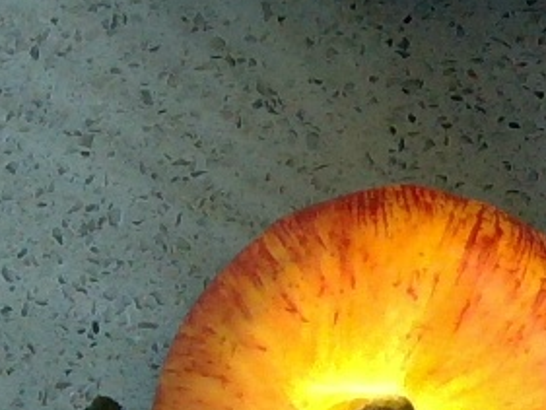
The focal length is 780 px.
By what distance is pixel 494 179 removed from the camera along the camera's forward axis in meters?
0.146

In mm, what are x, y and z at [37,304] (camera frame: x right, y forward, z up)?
(-48, 166, -21)

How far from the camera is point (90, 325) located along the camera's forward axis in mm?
162

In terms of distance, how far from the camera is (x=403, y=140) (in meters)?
0.152

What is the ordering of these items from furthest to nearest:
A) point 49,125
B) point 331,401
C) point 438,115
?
point 49,125 > point 438,115 > point 331,401

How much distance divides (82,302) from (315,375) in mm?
90

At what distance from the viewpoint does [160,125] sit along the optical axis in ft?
0.551

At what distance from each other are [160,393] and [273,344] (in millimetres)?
16

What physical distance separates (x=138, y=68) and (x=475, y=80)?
7.1 cm

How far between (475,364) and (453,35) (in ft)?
0.297

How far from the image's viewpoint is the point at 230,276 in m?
0.095

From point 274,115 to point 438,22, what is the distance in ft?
0.124

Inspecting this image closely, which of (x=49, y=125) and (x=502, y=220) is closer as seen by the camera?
(x=502, y=220)

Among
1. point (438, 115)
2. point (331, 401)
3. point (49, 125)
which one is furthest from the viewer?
point (49, 125)

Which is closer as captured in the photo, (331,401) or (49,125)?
(331,401)

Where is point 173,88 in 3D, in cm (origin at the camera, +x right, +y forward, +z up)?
(-2.0, 16.9, 2.4)

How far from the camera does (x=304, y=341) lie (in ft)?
0.281

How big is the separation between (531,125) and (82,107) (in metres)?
0.095

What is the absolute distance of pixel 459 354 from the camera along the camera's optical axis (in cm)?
8.2

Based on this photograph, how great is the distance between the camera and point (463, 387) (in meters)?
0.081

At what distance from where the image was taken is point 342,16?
0.533ft

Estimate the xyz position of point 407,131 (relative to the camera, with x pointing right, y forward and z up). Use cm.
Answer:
(2.7, 15.3, 1.4)

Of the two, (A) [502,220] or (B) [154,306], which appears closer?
(A) [502,220]
